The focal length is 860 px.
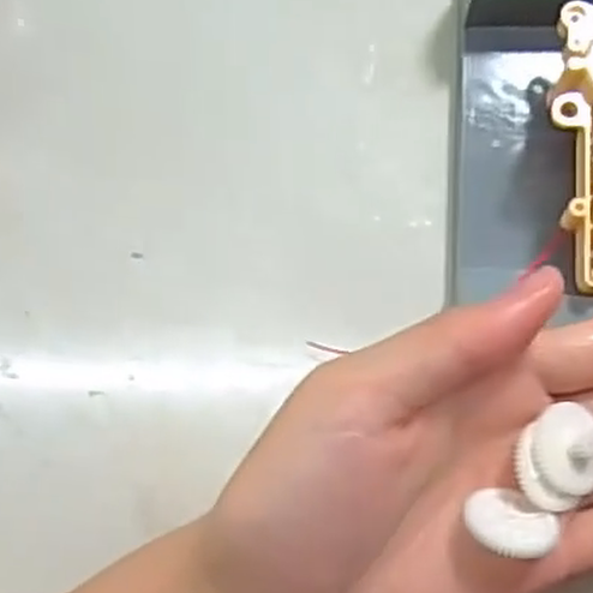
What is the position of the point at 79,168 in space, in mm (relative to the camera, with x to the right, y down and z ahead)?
(-72, -42, 288)

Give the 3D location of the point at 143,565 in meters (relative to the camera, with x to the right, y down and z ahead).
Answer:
(-0.038, 0.068, 0.211)

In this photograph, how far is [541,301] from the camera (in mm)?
200

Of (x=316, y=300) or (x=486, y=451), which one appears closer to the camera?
(x=486, y=451)

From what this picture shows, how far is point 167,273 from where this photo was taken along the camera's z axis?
0.918 feet

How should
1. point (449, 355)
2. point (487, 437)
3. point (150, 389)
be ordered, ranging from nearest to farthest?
point (449, 355), point (487, 437), point (150, 389)

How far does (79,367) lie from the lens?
274 millimetres

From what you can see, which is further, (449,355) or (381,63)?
(381,63)

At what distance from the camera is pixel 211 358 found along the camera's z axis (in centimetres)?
27.3

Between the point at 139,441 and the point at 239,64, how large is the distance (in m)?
0.129

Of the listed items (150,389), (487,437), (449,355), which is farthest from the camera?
(150,389)

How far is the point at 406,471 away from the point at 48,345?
13.1 cm

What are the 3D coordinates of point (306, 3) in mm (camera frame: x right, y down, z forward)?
(3, -98, 296)

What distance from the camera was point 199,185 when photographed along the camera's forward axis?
284 millimetres

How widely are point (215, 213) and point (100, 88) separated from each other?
0.193 feet

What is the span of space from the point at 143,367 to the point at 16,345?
0.042 meters

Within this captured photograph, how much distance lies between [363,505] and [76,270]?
134 mm

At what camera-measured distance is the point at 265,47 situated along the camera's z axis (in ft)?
0.963

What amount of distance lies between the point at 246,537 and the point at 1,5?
206 millimetres

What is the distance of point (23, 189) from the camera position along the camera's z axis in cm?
28.7

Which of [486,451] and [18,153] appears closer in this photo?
[486,451]

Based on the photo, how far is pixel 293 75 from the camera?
11.47 inches

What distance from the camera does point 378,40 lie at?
293 millimetres
